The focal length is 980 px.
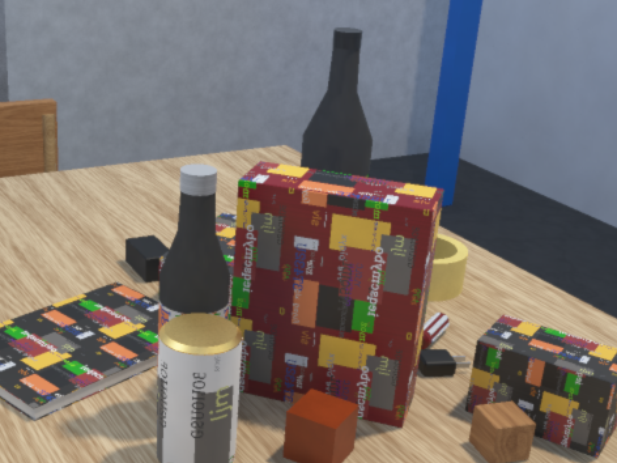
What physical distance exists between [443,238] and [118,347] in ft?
1.453

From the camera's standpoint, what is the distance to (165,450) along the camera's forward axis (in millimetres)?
780

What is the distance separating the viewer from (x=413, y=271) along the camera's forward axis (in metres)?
0.828

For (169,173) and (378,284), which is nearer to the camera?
(378,284)

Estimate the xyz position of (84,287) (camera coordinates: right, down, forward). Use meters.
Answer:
(-0.256, 0.063, 1.101)

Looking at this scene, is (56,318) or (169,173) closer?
(56,318)

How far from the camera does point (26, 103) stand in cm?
211.6

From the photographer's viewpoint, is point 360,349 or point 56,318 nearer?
point 360,349

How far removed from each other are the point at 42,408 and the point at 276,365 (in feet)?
0.703

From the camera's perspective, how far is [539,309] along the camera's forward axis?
1146 millimetres

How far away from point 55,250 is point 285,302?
43.6 centimetres

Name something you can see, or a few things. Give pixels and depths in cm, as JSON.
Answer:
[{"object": "can", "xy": [198, 394], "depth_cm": 75.0}, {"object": "book", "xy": [62, 349], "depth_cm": 93.4}, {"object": "charger", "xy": [439, 362], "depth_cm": 97.0}, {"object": "box", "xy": [332, 285], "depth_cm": 85.3}]

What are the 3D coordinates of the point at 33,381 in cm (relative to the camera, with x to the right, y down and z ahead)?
(-25.2, 13.7, 87.5)

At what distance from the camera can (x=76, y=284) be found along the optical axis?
1106 millimetres

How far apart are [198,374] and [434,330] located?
362 millimetres

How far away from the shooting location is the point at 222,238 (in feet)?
3.610

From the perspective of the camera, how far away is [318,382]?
88.9 cm

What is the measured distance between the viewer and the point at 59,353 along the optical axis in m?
0.926
